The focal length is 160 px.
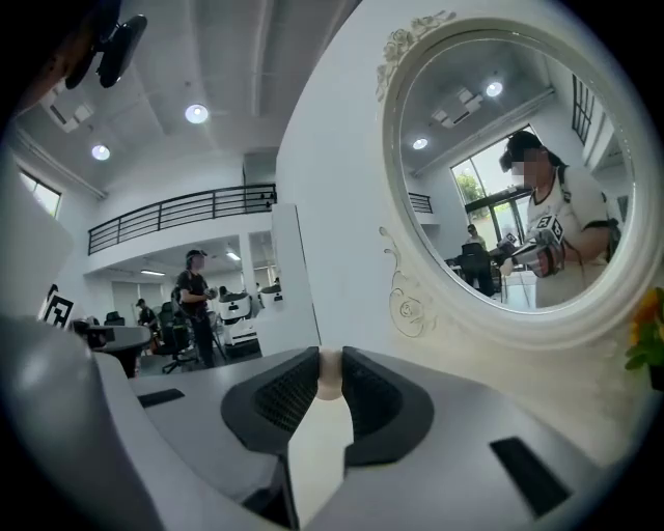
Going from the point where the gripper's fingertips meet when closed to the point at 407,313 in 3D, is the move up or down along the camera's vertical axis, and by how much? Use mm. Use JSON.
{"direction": "down", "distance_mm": 71}

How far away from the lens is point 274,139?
3.944 metres

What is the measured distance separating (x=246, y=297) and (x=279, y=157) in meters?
2.667

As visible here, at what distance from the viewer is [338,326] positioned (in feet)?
3.082

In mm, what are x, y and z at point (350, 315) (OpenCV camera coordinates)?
(88, 254, 754)

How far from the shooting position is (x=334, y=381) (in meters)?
0.103

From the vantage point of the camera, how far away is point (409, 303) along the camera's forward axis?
0.356 m

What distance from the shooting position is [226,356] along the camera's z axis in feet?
6.710

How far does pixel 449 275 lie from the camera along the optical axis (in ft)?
0.898

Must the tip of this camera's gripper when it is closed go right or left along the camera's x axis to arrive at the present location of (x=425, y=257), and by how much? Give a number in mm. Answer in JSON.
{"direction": "right", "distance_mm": 207}

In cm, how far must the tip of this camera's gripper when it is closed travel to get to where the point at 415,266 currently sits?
29.5

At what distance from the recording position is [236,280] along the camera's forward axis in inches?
148.41

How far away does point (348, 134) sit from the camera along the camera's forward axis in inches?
20.16

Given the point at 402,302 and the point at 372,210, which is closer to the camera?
the point at 402,302

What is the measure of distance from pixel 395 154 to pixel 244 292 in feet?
9.601

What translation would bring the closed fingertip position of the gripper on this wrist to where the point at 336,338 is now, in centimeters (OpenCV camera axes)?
(3.5, 45.7, 91.0)

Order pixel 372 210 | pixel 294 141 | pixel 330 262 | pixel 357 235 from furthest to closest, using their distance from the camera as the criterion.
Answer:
1. pixel 294 141
2. pixel 330 262
3. pixel 357 235
4. pixel 372 210

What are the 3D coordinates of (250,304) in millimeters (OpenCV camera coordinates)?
(-1461, 699, 2536)

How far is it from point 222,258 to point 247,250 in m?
1.238

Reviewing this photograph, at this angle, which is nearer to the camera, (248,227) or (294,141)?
(294,141)

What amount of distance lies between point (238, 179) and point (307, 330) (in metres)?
4.412

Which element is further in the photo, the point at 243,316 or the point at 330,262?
the point at 243,316

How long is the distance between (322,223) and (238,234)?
309.8cm

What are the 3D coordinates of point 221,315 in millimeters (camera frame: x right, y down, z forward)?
(-1836, 838, 2182)

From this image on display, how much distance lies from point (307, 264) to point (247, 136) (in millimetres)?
4997

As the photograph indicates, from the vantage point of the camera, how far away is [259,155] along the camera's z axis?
13.498ft

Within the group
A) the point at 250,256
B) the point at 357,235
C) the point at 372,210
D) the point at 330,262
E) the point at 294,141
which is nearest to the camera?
the point at 372,210
